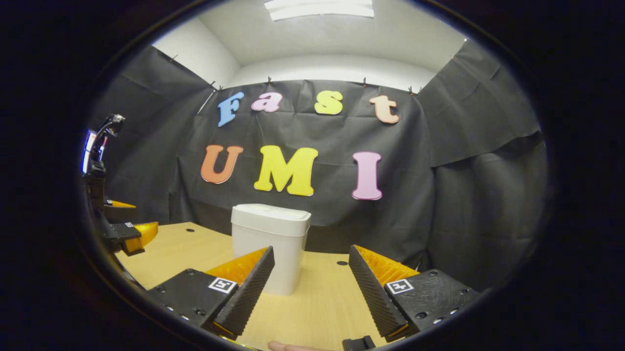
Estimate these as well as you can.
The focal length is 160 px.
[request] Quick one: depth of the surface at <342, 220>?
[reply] 0.808m
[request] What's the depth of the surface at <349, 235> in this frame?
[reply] 0.801m
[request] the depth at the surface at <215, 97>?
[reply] 1.036m
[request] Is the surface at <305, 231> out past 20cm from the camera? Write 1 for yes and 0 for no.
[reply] 1
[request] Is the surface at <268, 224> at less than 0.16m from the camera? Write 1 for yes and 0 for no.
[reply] 0
